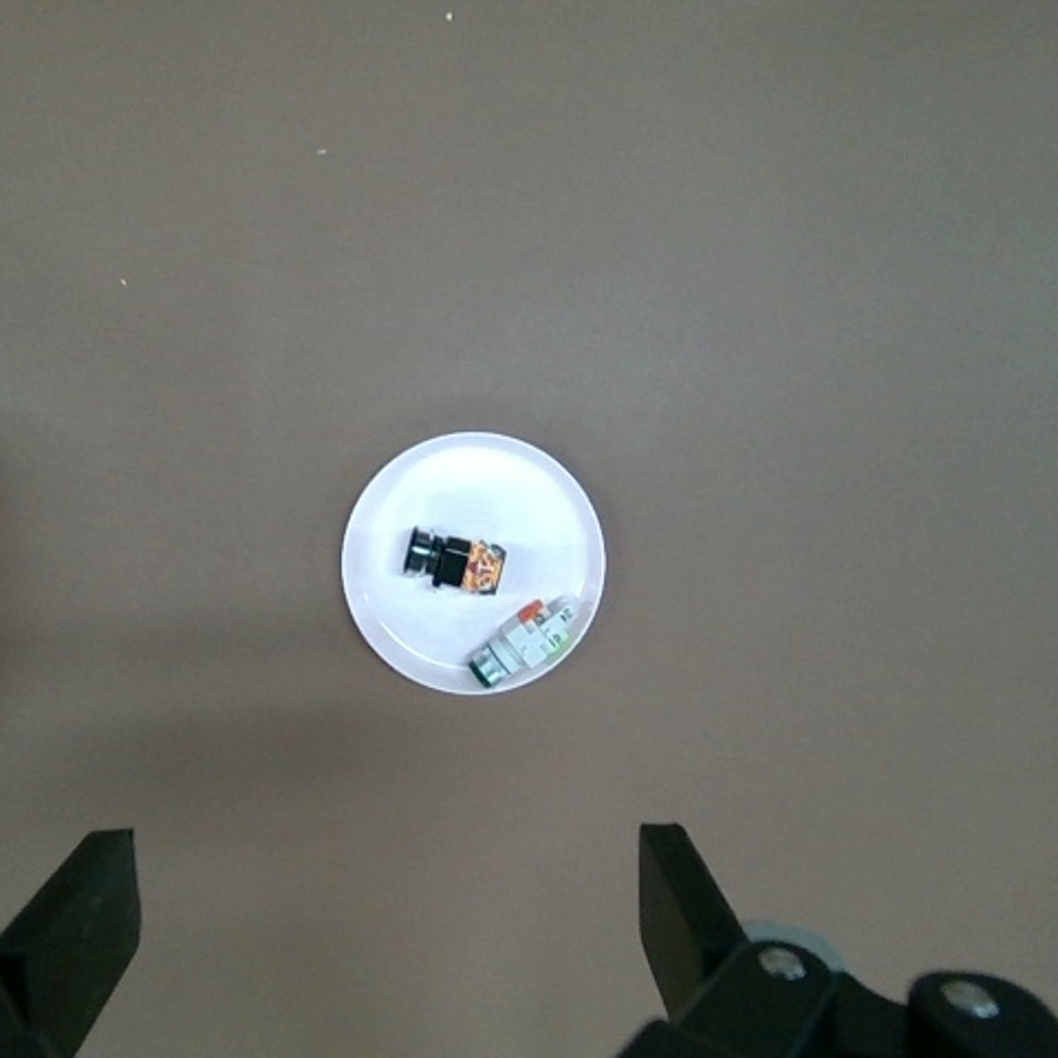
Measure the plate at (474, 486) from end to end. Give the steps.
Actual size ≈ 18.5 cm
Endpoints: (342, 563), (605, 563)
Apparent size = 605 - 342 = 263 px
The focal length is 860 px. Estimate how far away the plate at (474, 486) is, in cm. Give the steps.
Depth = focal length · actual size / apparent size = 860 · 18.5 / 263 = 60.5 cm
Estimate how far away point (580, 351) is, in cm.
60.4
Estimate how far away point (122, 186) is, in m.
0.593
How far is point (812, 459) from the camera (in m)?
0.610
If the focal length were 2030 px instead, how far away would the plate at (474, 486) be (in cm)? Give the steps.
Depth = focal length · actual size / apparent size = 2030 · 18.5 / 263 = 142.8 cm
